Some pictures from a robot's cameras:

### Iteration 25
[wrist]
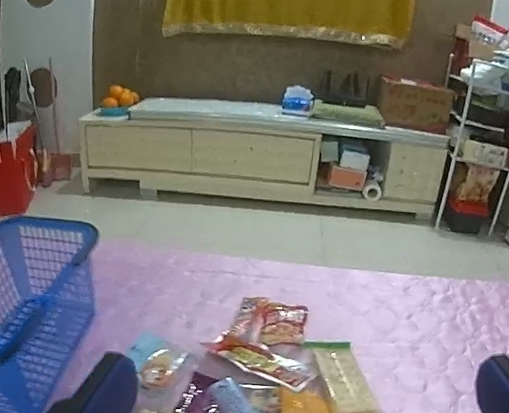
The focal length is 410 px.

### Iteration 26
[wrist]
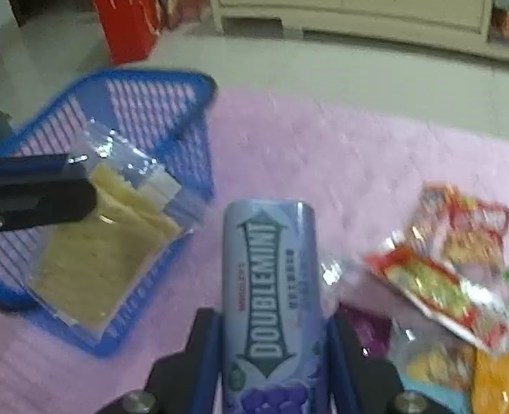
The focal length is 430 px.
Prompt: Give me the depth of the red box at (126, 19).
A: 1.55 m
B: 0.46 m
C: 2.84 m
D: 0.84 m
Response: A

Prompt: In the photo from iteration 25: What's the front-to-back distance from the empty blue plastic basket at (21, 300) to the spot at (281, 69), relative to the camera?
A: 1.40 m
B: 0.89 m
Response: A

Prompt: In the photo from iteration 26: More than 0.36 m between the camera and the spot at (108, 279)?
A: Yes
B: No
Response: B

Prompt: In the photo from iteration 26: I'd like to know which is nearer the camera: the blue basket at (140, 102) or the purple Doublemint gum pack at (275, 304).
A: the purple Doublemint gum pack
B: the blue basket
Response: A

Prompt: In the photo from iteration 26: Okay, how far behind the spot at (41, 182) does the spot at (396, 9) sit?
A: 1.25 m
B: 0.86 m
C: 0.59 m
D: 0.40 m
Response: A

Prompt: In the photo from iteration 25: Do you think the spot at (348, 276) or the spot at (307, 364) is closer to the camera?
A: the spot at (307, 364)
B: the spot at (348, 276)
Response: A

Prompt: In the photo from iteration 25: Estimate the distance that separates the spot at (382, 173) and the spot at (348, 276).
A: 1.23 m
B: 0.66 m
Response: A

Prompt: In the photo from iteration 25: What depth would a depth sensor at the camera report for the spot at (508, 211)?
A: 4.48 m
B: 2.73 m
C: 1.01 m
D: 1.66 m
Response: D

